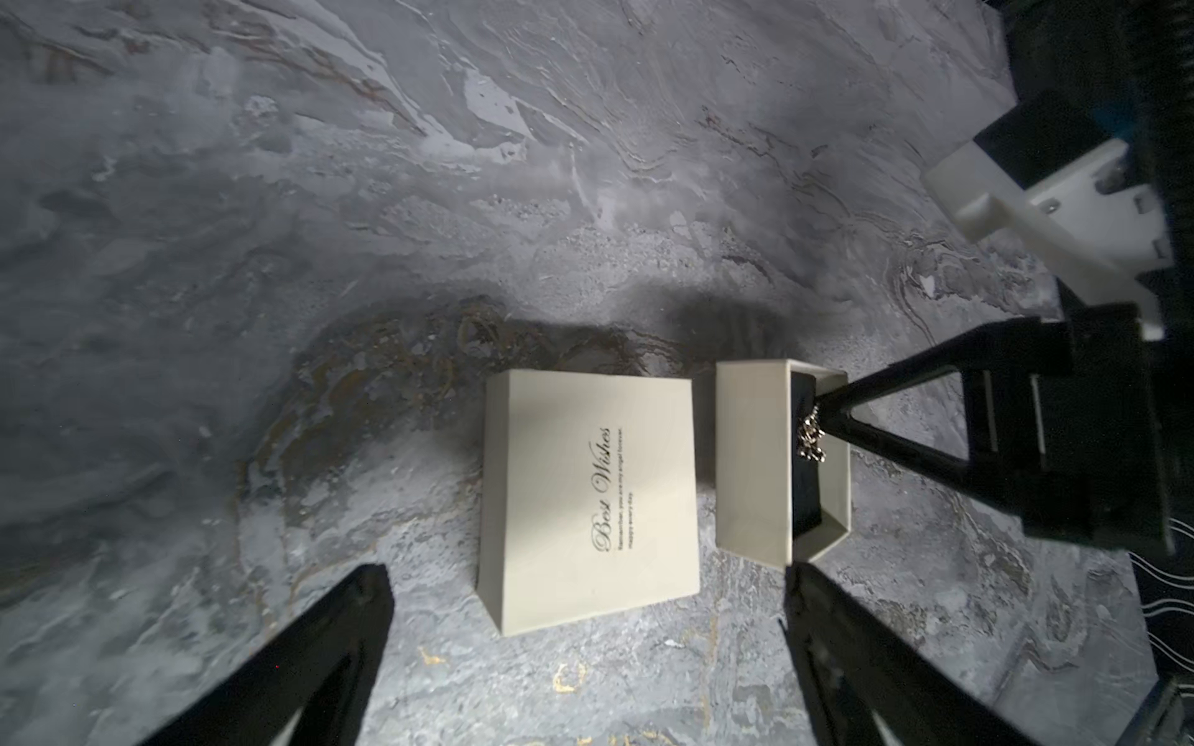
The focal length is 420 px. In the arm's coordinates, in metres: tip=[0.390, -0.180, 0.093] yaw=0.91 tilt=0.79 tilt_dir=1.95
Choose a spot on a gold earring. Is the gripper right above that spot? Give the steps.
Gold earring: at (810, 437)
Spot straight below the gripper: (525, 545)
Gap right in the image: about 0.156 m
Gap up in the image: about 0.032 m
Image right, in the arm's axes = (cos(yaw), sin(yaw)) = (cos(0.91), sin(0.91)) = (0.614, 0.790)
Image up, in the arm's axes = (-sin(yaw), cos(yaw)) = (-0.790, 0.614)
Move = gap right * image right + gap up * image up = 0.156 * (0.614, 0.790) + 0.032 * (-0.790, 0.614) = (0.071, 0.143) m
Goal = tip + move = (0.390, -0.180) + (0.071, 0.143) = (0.461, -0.037) m
Length of the move = sqrt(0.071^2 + 0.143^2) = 0.160 m
Lined up (within 0.02 m)? 0.160 >= 0.02, so no
